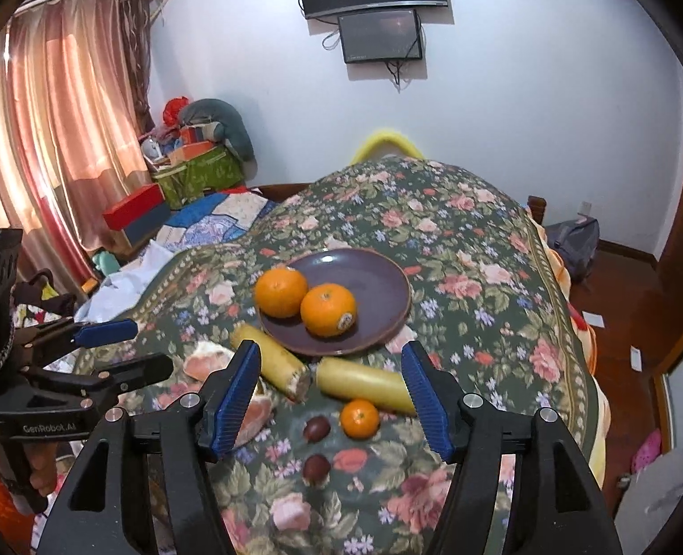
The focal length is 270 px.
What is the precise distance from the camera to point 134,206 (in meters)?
0.89

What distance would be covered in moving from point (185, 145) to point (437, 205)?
148.8 centimetres

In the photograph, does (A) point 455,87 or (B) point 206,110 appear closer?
(A) point 455,87

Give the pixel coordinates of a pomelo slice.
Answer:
(254, 413)

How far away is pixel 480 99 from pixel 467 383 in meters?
1.40

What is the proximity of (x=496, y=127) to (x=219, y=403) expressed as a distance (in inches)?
61.55

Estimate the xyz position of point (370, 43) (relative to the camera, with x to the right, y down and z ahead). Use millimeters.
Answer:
(155, -1124, 969)

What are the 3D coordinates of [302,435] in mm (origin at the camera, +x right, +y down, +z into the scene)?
(-34, 143, 219)

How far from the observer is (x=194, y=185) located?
140.5 centimetres

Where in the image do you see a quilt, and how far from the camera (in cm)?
(212, 219), 98.9 cm

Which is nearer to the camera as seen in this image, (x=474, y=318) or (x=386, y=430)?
(x=386, y=430)

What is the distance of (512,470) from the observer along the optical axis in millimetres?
172

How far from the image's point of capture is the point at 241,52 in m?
1.19

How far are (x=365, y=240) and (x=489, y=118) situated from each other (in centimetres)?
120.8

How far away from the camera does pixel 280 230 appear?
588mm

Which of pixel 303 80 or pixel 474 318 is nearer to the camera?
pixel 474 318

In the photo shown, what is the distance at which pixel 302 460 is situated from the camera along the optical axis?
198 millimetres

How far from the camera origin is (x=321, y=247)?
449 mm

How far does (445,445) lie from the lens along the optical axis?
0.203ft
